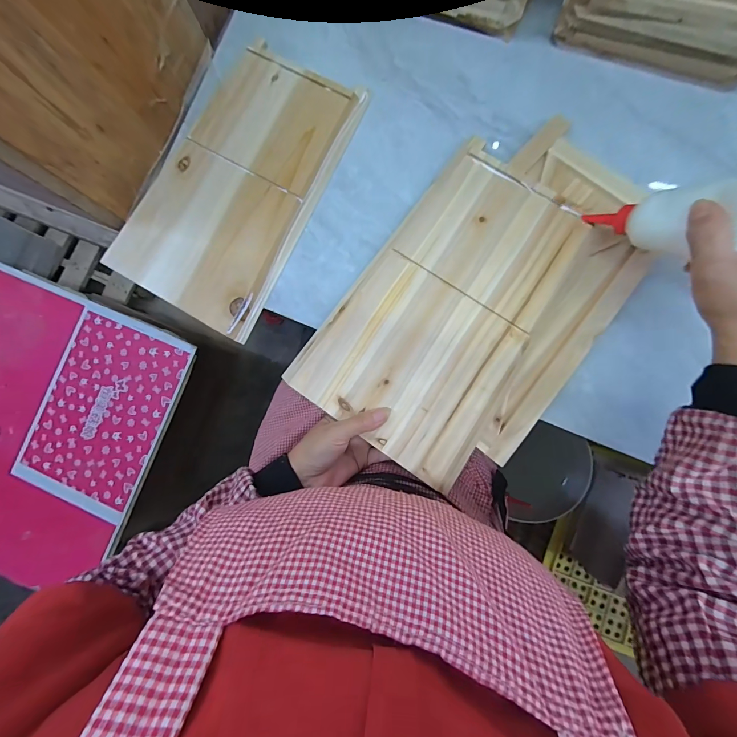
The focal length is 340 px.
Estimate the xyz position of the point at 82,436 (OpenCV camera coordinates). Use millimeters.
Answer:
(-636, 152, 748)

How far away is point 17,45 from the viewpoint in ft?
1.003

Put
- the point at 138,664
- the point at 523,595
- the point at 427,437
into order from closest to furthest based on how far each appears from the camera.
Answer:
the point at 138,664, the point at 523,595, the point at 427,437

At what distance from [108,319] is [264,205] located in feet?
1.864

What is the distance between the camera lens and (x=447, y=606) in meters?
0.182

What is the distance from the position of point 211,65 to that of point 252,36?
0.071 meters

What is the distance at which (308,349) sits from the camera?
0.402 metres

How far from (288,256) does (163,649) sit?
1.320ft

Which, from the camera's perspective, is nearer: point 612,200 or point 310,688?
point 310,688

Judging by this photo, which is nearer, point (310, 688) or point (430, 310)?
point (310, 688)

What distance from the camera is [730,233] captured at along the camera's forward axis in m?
0.252

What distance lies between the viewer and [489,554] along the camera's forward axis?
22.4 centimetres

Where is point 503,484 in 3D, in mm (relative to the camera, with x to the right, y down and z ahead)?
(202, 173, 504)

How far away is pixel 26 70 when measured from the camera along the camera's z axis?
318 mm

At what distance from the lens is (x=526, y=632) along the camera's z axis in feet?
0.607

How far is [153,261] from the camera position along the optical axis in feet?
1.450

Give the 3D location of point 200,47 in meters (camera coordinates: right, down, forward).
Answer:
(-0.238, -0.455, 0.477)

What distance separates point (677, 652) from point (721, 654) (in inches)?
0.98

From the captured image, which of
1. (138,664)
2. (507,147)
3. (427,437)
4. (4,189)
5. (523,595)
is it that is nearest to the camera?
(138,664)

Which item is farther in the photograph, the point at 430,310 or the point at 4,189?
the point at 4,189

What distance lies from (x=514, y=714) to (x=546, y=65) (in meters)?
0.644

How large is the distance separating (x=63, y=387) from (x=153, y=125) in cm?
63.0

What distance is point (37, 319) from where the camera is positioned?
0.799 m
